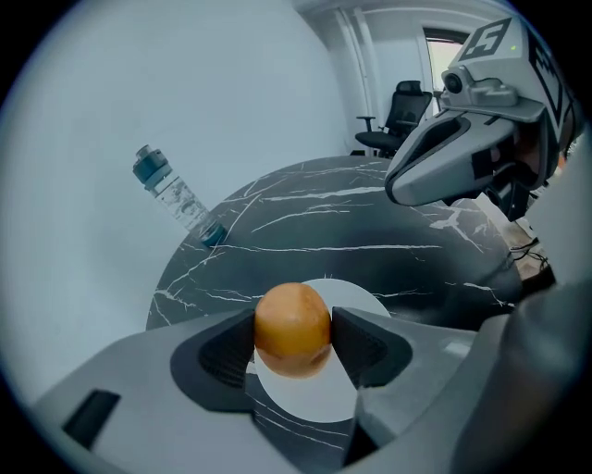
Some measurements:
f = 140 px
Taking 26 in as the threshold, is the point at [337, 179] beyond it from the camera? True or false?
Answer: False
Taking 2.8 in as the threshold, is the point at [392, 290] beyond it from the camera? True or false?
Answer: True
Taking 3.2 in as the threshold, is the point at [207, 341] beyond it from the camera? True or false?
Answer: False
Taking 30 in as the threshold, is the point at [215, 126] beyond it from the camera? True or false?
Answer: False
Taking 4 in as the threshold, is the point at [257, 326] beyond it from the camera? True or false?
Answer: False
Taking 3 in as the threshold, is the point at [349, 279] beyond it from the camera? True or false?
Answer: True
